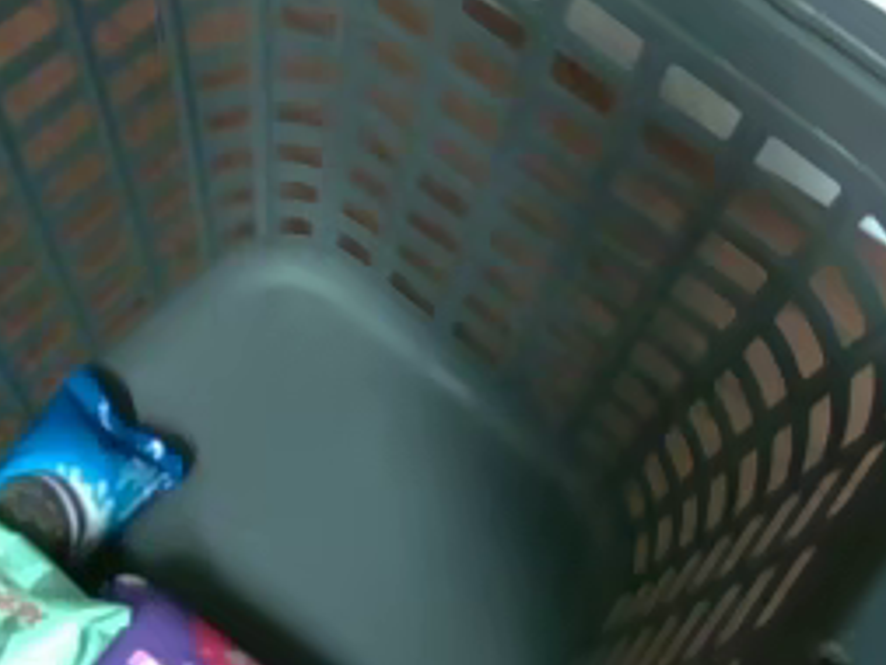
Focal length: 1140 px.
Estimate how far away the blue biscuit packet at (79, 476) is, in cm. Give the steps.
Actual span: about 5.3 cm
Edge pixels: (30, 429), (128, 523)
Span in the image = sqrt((128 - 30)^2 + (523 - 429)^2) = 136 px
Distance = focal length * actual span / span in the image = 1140 * 5.3 / 136 = 44.4 cm
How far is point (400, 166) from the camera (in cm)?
43.4
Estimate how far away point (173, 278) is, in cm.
48.1
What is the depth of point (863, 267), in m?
0.322
